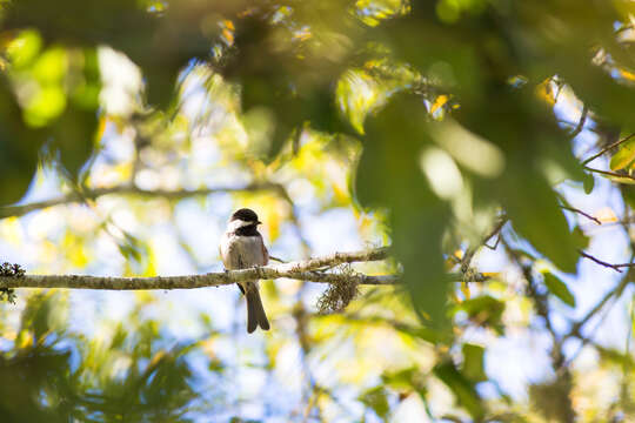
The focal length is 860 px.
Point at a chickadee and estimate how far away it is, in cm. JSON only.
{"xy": [244, 257], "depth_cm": 85.8}
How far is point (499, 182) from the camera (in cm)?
37.2
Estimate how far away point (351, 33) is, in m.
0.388
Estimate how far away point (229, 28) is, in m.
0.398
